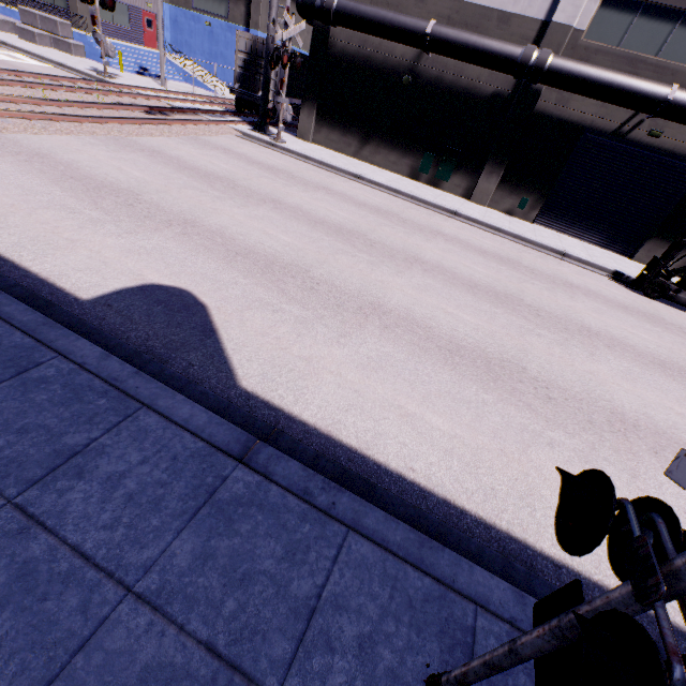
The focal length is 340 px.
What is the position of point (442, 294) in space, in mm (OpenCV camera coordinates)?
(2516, -1237, 8703)

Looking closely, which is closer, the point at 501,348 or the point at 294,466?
the point at 294,466

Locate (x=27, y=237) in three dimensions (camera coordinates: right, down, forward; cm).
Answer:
(-559, -187, 607)

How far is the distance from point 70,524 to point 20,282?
4.29 metres

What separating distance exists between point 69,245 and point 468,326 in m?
8.03

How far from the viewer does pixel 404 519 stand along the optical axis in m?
3.65

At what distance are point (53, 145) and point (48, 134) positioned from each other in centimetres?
113

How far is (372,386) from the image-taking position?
5.29m

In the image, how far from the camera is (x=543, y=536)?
3.99m

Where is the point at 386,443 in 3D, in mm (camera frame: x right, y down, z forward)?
(568, 1310, 4484)

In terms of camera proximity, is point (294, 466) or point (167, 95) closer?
point (294, 466)

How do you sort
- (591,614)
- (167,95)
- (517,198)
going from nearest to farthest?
(591,614) < (517,198) < (167,95)

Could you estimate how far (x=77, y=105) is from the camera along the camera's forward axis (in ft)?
44.8

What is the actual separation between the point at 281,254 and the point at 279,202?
13.1ft

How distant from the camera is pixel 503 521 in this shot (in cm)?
401

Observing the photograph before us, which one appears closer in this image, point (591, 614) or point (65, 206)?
point (591, 614)

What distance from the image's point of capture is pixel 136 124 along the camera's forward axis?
13914 mm

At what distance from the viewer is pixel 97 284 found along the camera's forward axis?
5.54 meters

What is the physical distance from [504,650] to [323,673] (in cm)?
130

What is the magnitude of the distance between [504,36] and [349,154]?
8791 millimetres

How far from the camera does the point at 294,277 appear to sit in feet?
24.4

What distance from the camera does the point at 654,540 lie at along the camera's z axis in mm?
1533

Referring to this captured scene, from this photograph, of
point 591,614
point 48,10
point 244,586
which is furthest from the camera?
point 48,10
